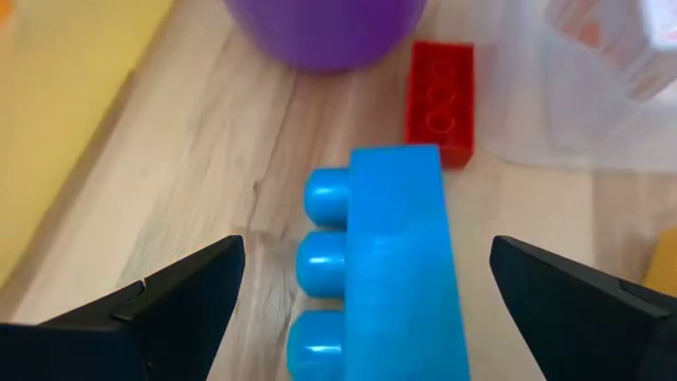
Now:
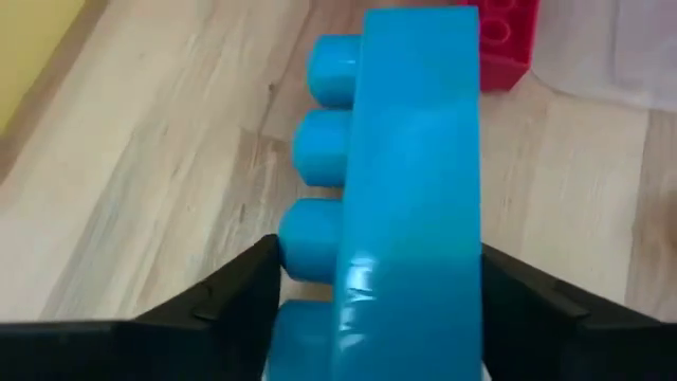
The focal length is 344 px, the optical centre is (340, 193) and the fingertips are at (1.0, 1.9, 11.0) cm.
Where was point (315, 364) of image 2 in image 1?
out of view
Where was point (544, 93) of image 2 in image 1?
[496, 163]
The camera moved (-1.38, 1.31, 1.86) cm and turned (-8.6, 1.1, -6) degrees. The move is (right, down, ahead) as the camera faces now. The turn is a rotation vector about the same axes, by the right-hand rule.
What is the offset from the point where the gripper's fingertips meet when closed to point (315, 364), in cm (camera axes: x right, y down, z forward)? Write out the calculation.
In image 1: out of view, so can't triangulate
Depth by eye ≈ 9.1 cm
Right of the camera = (x − centre x) × depth ÷ focal length = (315 − 340) × 9.1 ÷ 344 = -0.7 cm
Down from the camera = (y − centre y) × depth ÷ focal length = (364 − 193) × 9.1 ÷ 344 = 4.5 cm
Offset = (right, down, depth) − fingertips = (-0.7, 4.5, 9.1) − (1.0, 1.9, 11.0) = (-1.7, 2.6, -1.9) cm
Between the fingers? no
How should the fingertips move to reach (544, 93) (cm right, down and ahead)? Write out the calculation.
In image 1: (496, 163)
Lens distortion: small
Without the rotation = (496, 163) rotated by (8.6, -1.1, 6) degrees = (496, 127)
Parallax in x = 496 − 544 = -48 px
Pixels from centre = 496 − 340 = 156 px
Depth = (focal length × move right − pixels from centre × move ahead) ÷ parallax = (344 × (-1.38) − 156 × 1.86) ÷ (-48) = (-474.72 − 290.16) ÷ (-48) = -764.88 ÷ (-48) = 15.9 cm
Right of the camera = (x − centre x) × depth ÷ focal length = (544 − 340) × 15.9 ÷ 344 = 9.4 cm
Down from the camera = (y − centre y) × depth ÷ focal length = (93 − 193) × 15.9 ÷ 344 = -4.6 cm
Offset = (right, down, depth) − fingertips = (9.4, -4.6, 15.9) − (1.0, 1.9, 11.0) = (8.4, -6.5, 4.9) cm
Between the fingers? no
